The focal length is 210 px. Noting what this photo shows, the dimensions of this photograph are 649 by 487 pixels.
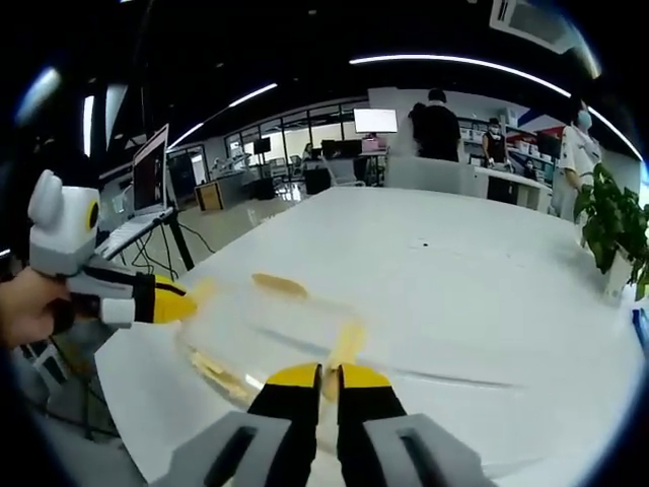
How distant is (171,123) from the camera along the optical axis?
327.7 centimetres

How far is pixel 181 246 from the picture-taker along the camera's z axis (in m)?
0.635

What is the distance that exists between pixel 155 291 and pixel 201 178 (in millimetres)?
6309

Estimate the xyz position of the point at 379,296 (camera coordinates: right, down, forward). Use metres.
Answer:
(0.081, 0.054, 0.308)

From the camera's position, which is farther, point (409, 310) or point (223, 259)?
point (223, 259)

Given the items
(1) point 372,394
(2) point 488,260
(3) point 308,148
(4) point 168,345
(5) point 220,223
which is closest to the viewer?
(1) point 372,394

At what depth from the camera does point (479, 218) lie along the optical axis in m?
0.554

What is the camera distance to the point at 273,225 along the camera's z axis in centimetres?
64.9

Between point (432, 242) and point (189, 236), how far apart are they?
11.184 feet

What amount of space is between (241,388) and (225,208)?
452.2cm

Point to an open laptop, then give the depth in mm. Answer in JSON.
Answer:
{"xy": [150, 172], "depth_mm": 427}

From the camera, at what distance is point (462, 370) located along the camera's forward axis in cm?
17.5

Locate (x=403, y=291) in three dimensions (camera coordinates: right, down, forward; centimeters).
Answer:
(11.9, 4.7, 31.0)

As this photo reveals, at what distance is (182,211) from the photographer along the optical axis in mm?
4510

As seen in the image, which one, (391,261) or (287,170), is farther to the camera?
(287,170)

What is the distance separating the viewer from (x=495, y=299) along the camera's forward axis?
25.4cm

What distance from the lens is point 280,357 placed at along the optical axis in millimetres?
215

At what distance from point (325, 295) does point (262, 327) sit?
109mm

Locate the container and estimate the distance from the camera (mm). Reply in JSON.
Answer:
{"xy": [264, 325], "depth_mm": 264}
